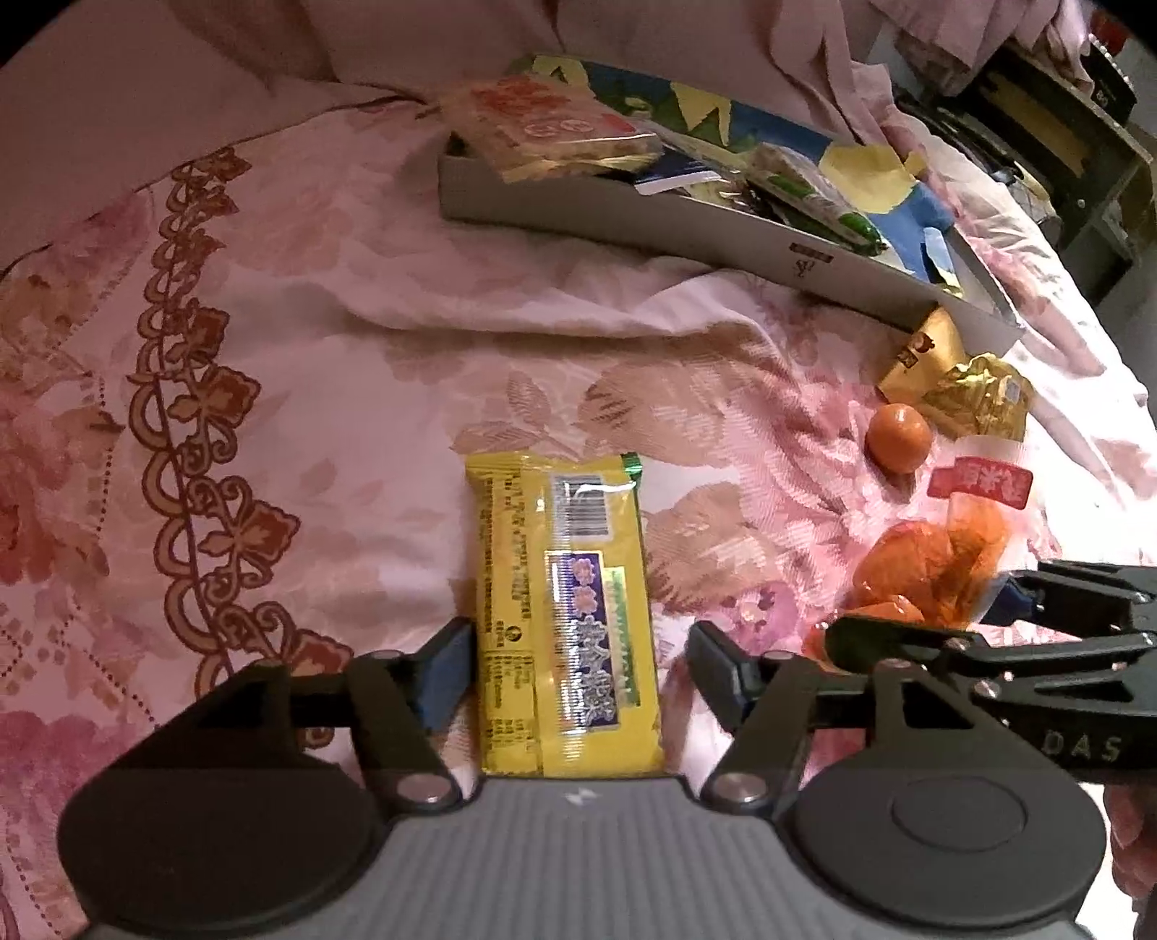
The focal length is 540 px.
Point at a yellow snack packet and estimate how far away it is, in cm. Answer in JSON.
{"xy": [568, 687], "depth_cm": 14.3}
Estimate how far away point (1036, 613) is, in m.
0.144
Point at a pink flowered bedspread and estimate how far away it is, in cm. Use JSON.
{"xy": [254, 373], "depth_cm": 16.4}
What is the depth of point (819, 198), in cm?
24.4
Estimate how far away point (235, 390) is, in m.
0.159
